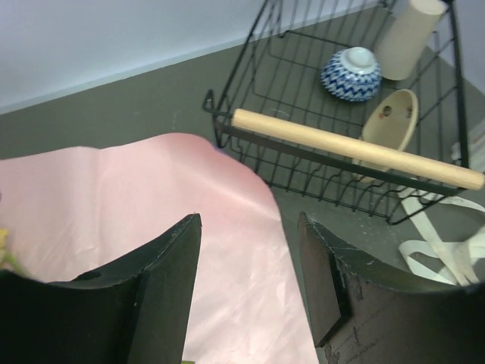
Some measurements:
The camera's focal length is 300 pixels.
What is the depth gap between the gripper fingertips and the wooden handle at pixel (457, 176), along the approach direction only? Tell me briefly.

0.104 metres from the fingertips.

In image terms, is the wooden handle left of the end effector? (Y/N)

N.

